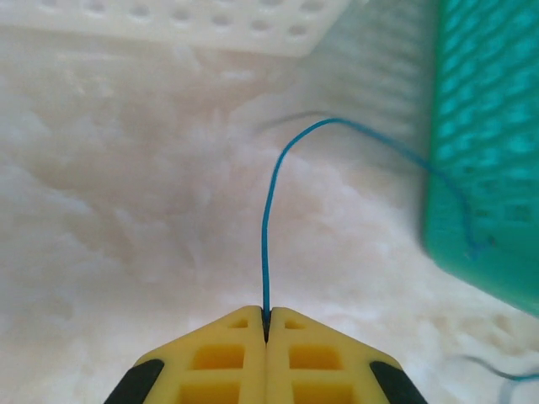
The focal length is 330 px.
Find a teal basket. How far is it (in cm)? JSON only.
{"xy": [485, 118], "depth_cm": 11.9}
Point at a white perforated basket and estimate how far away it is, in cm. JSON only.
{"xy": [274, 27], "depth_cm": 12.6}
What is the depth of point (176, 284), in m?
0.13
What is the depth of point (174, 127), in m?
0.14
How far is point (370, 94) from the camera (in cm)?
16.1
